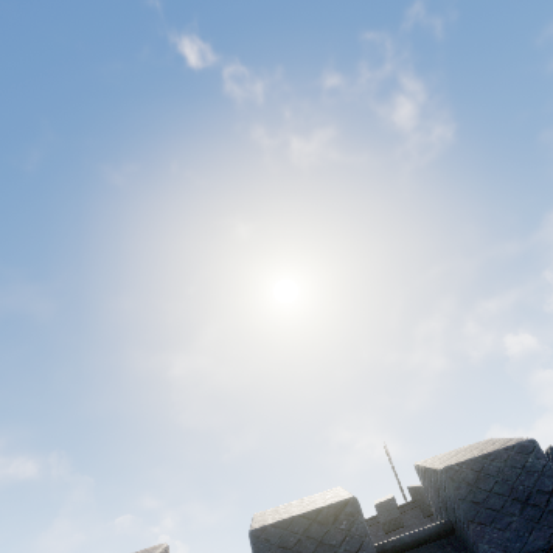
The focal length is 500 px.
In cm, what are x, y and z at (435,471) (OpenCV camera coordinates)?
(213, 264, 628)

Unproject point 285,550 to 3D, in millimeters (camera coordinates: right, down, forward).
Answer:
(130, 3233, 5631)

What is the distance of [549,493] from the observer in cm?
570

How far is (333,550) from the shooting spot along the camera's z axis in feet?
18.3

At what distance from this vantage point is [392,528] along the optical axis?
30.5m

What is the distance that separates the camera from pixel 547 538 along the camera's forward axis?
5386 millimetres

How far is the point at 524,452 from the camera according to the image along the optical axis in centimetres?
605

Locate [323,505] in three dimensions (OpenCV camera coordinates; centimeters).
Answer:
(61, 287, 594)

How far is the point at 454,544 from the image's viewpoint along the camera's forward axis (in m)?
5.90

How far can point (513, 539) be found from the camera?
17.8 ft

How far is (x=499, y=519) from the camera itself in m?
5.58

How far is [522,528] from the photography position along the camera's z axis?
548cm
